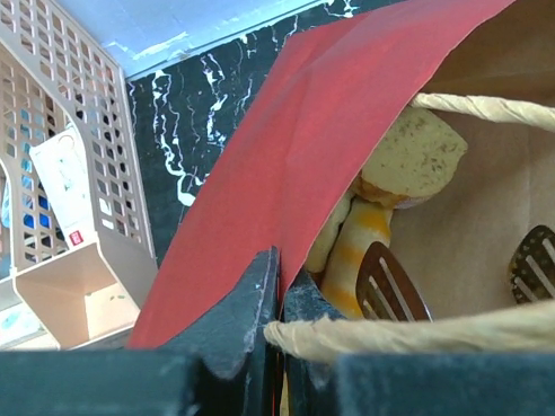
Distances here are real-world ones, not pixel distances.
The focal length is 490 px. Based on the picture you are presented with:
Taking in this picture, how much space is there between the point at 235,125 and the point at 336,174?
0.375 meters

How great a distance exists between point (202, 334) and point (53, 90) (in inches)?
15.44

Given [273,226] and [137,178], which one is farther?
[137,178]

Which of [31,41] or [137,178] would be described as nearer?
[31,41]

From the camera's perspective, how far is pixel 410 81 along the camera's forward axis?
0.134 m

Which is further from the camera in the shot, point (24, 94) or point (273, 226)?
point (24, 94)

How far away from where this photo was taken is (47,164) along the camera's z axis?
466mm

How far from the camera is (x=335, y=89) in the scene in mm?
157

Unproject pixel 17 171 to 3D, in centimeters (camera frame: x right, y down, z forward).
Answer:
(-24.1, -3.4, 45.4)

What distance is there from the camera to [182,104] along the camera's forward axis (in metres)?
0.526

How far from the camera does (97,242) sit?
0.387 meters

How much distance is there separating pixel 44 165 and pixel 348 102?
40.1 cm

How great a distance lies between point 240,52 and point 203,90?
5.8 centimetres

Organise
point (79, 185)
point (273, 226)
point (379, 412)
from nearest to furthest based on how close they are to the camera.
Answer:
point (379, 412)
point (273, 226)
point (79, 185)

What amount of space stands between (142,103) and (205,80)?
7.8 centimetres

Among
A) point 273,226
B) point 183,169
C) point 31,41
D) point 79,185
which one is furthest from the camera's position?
point 183,169

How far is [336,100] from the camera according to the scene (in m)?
0.153

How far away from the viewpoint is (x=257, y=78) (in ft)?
1.654

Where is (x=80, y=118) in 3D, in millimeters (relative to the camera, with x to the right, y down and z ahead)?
(-181, -83, 452)

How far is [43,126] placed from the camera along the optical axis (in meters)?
0.524

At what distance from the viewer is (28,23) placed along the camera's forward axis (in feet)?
1.369

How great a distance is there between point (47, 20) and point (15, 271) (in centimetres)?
23.1

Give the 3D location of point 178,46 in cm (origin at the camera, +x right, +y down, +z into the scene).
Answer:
(-11.2, -18.4, 55.5)
